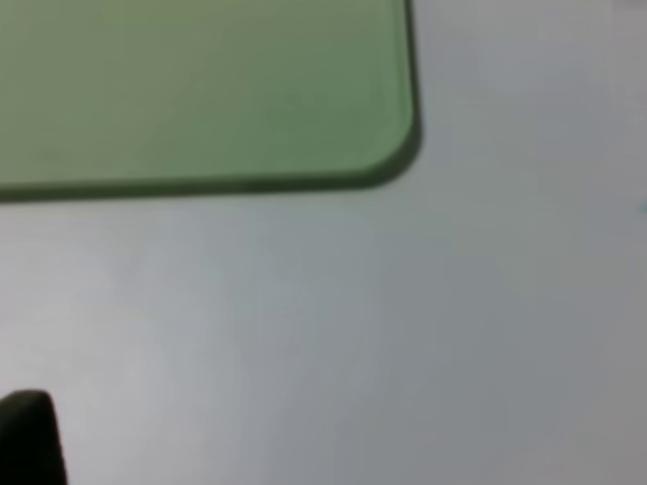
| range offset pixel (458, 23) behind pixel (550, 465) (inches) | 3 |
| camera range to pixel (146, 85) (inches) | 16 |
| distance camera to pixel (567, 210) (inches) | 15 |
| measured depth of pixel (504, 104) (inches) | 16 |
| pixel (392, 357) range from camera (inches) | 14 |
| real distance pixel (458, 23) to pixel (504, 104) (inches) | 2 |
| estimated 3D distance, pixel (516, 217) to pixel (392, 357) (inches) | 4 |
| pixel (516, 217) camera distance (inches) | 15 |
